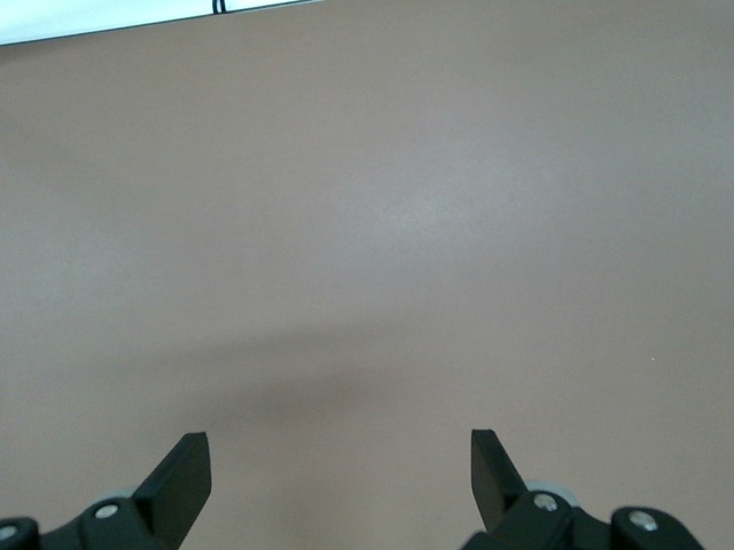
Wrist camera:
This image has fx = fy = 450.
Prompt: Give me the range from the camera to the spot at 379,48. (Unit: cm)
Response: Close to 64.0 centimeters.

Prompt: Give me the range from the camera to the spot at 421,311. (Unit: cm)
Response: Close to 64.9 centimeters.

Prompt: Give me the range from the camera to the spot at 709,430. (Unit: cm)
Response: Close to 63.4 centimeters.

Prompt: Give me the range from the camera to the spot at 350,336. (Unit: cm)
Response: Close to 65.3 centimeters.

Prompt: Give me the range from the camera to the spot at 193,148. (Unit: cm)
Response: Close to 65.1 centimeters.

